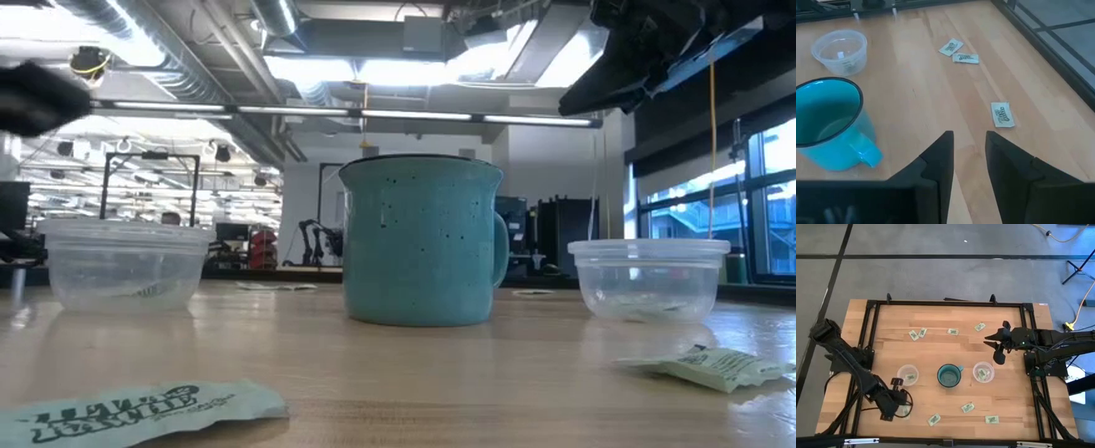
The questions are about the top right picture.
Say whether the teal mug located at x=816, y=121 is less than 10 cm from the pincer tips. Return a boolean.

False

